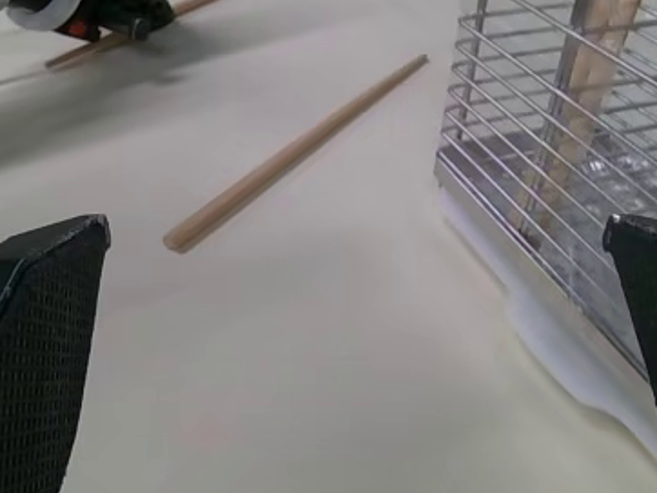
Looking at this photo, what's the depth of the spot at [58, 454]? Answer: The spot at [58, 454] sits about 8.0 cm away.
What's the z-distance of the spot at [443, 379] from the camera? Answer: The depth is 25.7 cm.
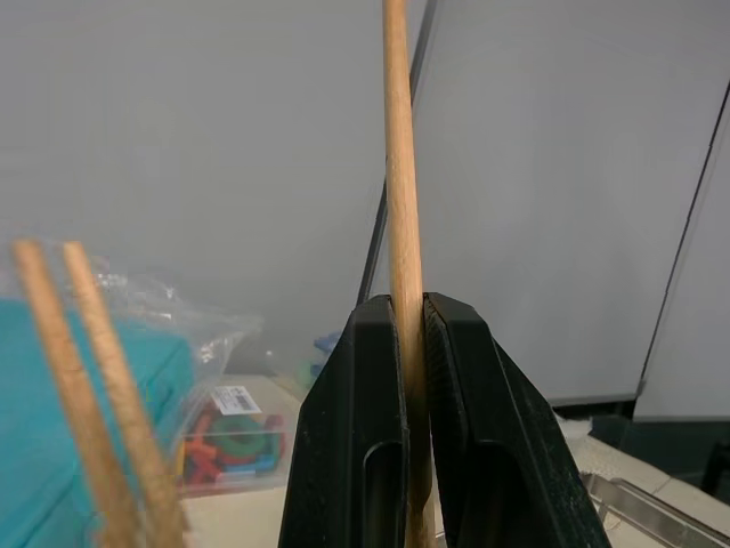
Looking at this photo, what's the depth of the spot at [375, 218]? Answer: The spot at [375, 218] sits about 85.8 cm away.
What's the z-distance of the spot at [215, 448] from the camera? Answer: The depth is 36.8 cm.
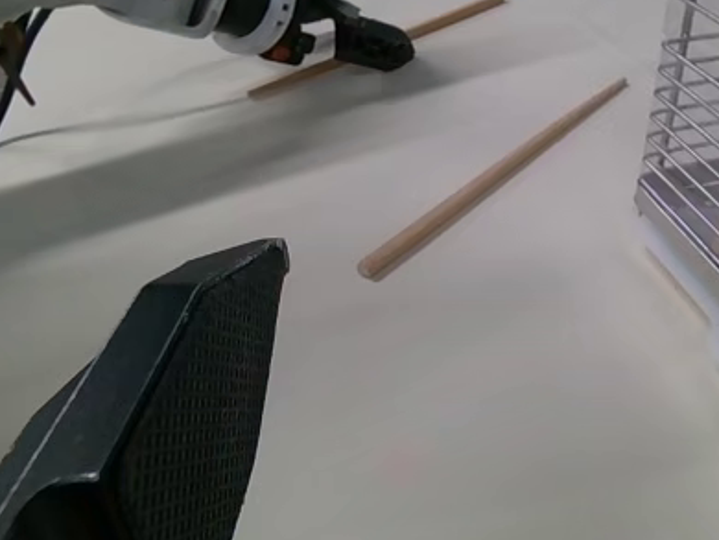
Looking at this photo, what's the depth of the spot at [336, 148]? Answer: The spot at [336, 148] sits about 38.9 cm away.
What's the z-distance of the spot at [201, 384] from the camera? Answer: The depth is 7.4 cm.
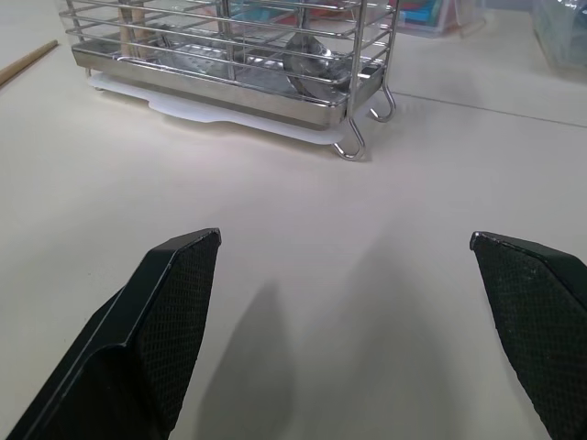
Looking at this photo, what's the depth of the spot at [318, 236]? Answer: The spot at [318, 236] sits about 14.3 cm away.
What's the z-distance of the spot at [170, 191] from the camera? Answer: The depth is 16.7 cm.
